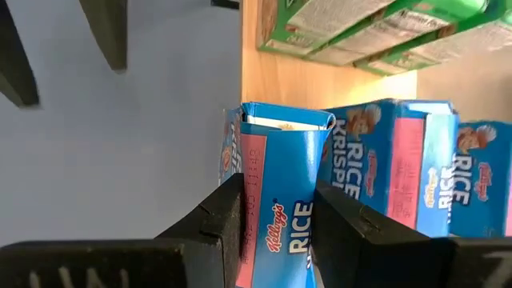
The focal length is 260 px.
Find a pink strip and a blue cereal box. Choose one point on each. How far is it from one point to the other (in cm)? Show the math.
Pink strip: pixel (408, 137), depth ~ 11.6 cm
Blue cereal box: pixel (388, 155), depth ~ 11.7 cm
Difference across the image ~ 1.2 cm
Depth difference = 11.7 - 11.6 = 0.1 cm
Total distance = sqrt(difference across the image**2 + depth difference**2) = sqrt(1.2**2 + 0.1**2) = 1.2 cm
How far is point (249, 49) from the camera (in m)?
0.220
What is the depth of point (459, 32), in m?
0.162
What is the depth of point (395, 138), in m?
0.116
